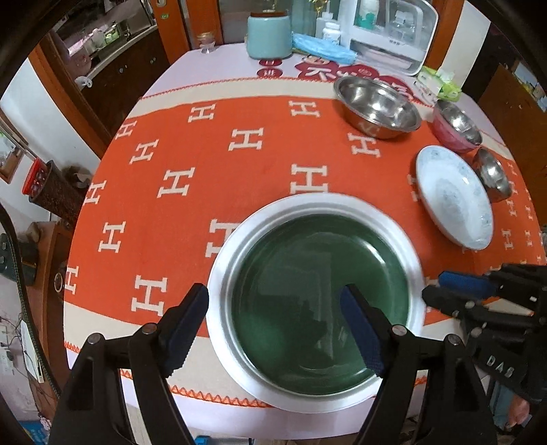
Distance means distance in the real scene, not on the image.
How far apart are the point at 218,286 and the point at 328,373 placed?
13.8 centimetres

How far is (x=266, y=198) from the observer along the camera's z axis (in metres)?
0.245

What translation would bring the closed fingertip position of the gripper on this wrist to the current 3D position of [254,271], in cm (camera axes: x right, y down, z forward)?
(-1.7, 0.4, 7.4)

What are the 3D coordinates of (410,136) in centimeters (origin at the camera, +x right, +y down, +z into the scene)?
(25.1, -17.4, 29.3)

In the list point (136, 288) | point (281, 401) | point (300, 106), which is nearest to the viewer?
point (281, 401)

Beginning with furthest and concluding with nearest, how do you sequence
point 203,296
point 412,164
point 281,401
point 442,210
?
1. point 412,164
2. point 442,210
3. point 281,401
4. point 203,296

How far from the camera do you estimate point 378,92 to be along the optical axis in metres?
0.287

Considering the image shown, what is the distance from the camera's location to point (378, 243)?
209mm

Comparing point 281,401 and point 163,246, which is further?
point 163,246

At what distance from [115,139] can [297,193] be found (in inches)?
14.91

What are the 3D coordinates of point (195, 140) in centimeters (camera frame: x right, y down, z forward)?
(-11.7, -14.0, 28.5)

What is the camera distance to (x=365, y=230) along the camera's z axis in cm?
21.3

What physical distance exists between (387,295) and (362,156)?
0.632 ft

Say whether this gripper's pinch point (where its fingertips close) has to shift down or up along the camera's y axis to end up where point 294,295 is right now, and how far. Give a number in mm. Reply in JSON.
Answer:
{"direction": "down", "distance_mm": 27}

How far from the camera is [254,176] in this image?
0.843ft

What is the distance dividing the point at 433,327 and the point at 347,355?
0.408 feet

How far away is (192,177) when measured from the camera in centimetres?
26.0

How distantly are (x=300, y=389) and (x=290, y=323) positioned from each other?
6.9cm

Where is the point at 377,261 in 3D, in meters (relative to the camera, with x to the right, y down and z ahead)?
(0.115, 0.031, 0.208)

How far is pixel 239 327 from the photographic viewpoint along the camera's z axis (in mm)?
184

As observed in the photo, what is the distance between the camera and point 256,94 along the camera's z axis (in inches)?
12.90

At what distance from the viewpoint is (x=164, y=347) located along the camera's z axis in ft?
0.214

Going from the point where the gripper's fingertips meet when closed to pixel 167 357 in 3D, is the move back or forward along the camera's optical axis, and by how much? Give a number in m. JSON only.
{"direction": "back", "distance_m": 0.067}

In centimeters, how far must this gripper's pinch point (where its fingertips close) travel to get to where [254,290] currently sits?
7.4

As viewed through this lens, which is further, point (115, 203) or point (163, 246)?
point (115, 203)

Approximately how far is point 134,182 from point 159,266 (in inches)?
5.75

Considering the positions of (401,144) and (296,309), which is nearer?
(296,309)
